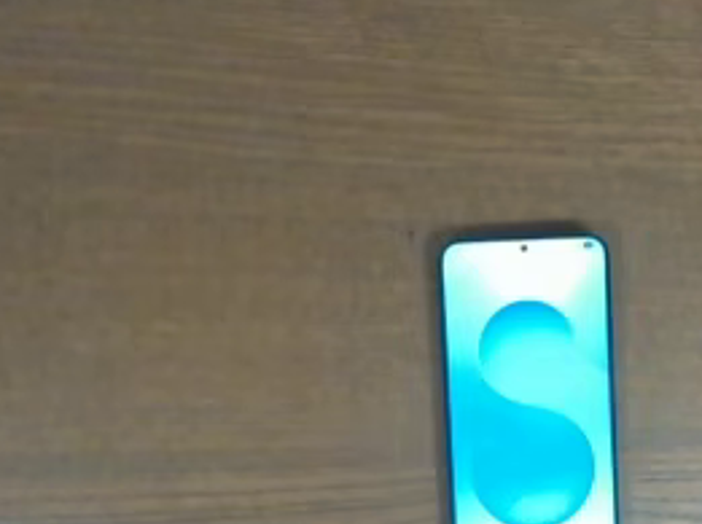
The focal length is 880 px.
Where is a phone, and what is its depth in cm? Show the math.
Position in the image: (528, 382)
Edge pixels: (447, 417), (614, 410)
Span in pixels = sqrt((614 - 447)^2 + (417 - 410)^2) = 167 px
Real span ≈ 7.5 cm
Distance = focal length * real span / span in pixels = 880 * 7.5 / 167 = 39.5 cm
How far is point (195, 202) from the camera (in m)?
0.376
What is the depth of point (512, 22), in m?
0.386
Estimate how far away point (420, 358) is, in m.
0.391
